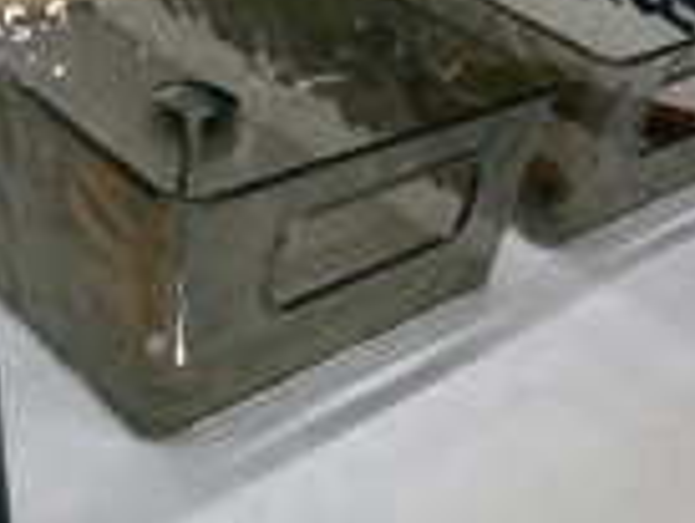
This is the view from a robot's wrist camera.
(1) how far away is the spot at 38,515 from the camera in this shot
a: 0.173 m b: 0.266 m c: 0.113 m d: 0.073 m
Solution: b: 0.266 m
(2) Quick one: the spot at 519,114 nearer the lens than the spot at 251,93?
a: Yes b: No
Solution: a: Yes
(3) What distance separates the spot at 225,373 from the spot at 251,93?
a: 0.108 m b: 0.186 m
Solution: b: 0.186 m
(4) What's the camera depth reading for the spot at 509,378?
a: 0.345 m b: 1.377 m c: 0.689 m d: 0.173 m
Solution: a: 0.345 m
